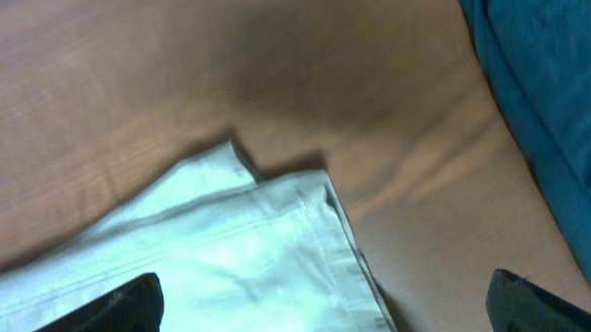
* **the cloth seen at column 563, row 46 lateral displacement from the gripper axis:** 0.15 m to the right.
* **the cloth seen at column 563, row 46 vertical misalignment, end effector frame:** 0.06 m up.
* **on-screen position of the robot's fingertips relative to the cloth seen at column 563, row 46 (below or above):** Below.
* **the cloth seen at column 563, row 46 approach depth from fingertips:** 0.15 m.
